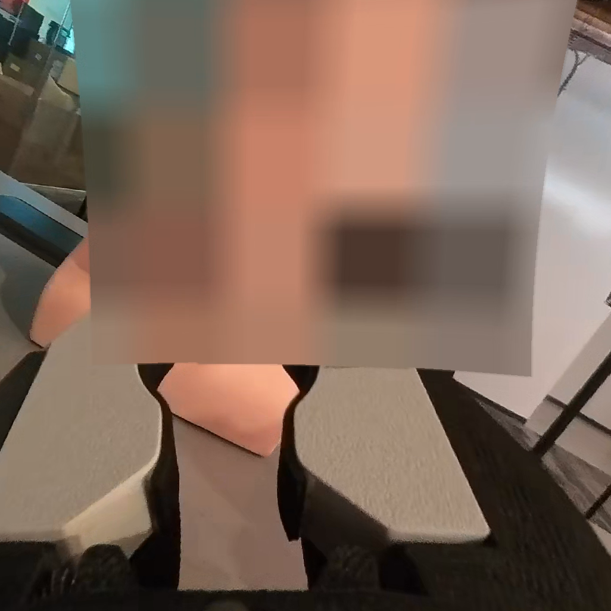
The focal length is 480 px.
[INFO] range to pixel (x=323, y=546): 8 centimeters
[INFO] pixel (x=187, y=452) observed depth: 27 centimeters
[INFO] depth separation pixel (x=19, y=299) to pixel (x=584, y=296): 423 centimeters
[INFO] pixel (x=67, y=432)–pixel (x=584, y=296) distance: 503 centimeters
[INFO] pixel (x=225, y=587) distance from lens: 20 centimeters
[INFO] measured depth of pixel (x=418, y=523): 7 centimeters
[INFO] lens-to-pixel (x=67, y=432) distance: 7 centimeters
